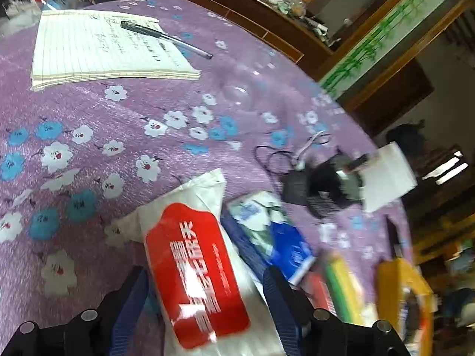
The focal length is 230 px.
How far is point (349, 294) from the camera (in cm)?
15.3
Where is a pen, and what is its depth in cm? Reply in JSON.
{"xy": [128, 26], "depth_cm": 22.9}
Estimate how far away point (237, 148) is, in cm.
21.5
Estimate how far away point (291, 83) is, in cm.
38.7
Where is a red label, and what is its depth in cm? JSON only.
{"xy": [188, 257], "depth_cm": 11.3}
